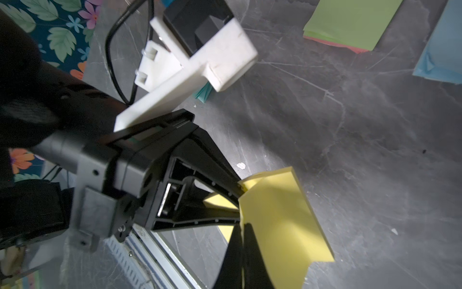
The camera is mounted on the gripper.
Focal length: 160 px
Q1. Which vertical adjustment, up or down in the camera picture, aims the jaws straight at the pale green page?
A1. Up.

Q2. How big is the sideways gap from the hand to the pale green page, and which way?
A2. 0.114m right.

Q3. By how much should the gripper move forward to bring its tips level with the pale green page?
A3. 0.146m.

